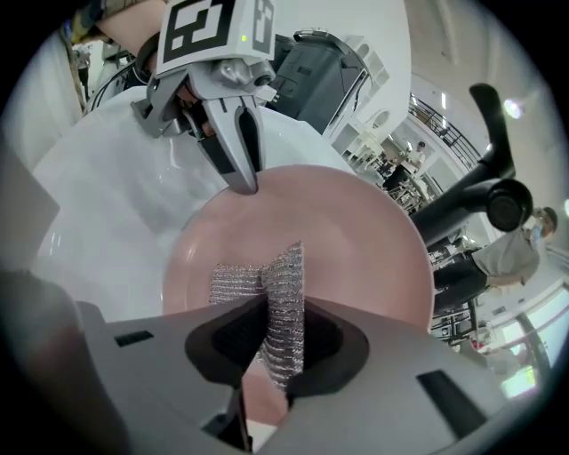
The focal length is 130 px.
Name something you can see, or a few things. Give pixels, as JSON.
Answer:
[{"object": "scrubber", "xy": [268, 285]}]

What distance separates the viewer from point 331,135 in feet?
3.48

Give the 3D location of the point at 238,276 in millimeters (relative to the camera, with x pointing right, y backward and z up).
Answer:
(-41, -120, -46)

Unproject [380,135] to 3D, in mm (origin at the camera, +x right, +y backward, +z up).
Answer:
(2585, -2634, 2456)

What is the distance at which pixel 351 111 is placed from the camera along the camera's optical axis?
88.4 centimetres

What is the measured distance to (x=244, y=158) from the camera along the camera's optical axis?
0.380 ft

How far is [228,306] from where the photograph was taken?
77 millimetres

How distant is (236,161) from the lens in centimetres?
10.9

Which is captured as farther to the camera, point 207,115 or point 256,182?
point 256,182

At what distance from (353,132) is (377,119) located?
1.15 meters

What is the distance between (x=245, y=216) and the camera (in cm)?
15.0

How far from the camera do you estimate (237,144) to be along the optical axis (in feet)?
0.34

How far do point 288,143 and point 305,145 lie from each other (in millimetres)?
36

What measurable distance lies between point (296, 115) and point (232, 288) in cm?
112.5

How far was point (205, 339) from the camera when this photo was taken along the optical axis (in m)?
0.04

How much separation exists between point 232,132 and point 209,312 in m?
0.14

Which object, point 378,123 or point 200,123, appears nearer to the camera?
point 200,123

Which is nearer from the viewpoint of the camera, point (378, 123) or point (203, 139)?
point (203, 139)
